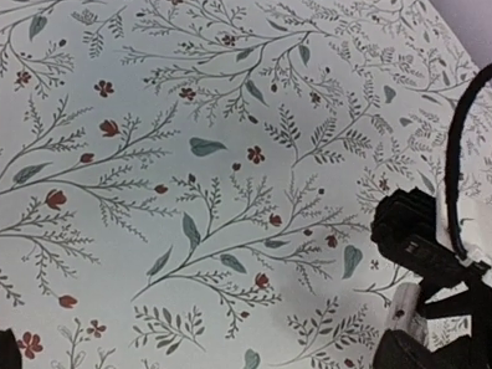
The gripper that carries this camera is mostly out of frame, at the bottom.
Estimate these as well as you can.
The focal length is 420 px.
**Question:** How far would the fingers have to move in a straight line to touch the flower-printed table cover at <134, 175>?
**Answer:** 23.6 centimetres

